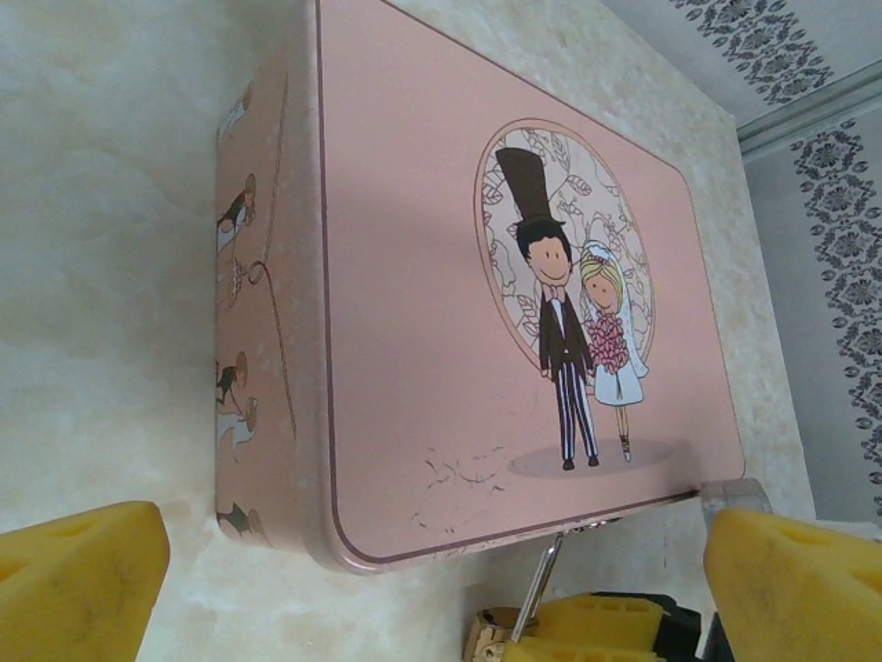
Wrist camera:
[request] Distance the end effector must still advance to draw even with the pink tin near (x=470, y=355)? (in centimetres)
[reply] 8.0
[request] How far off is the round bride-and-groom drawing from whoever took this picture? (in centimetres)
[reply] 21.4
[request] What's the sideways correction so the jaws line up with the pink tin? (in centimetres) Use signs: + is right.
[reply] 1.1
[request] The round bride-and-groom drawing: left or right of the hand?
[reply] right
